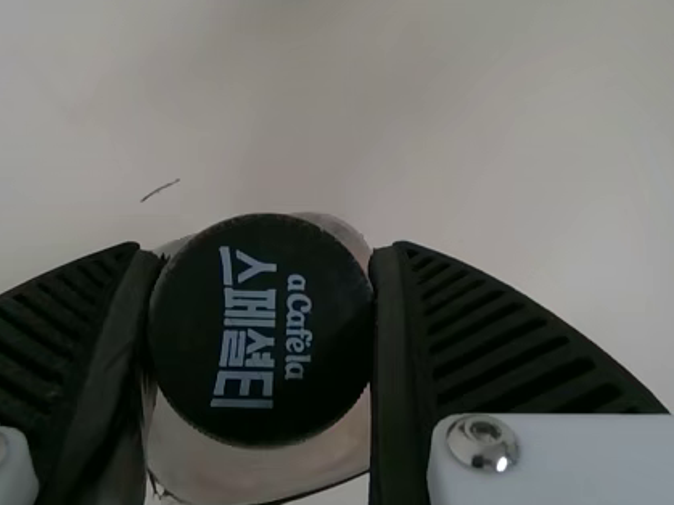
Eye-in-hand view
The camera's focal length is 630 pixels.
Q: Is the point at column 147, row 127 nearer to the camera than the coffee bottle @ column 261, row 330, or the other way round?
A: The coffee bottle @ column 261, row 330.
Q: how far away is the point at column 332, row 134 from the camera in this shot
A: 13.4 inches.
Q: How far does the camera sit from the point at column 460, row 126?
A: 13.6 inches.
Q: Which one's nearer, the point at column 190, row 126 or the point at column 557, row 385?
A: The point at column 557, row 385.
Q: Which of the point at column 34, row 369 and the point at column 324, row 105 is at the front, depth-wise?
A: The point at column 34, row 369.
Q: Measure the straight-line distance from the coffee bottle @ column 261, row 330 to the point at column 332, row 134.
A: 9.7 inches.
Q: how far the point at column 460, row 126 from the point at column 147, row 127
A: 6.8 inches.
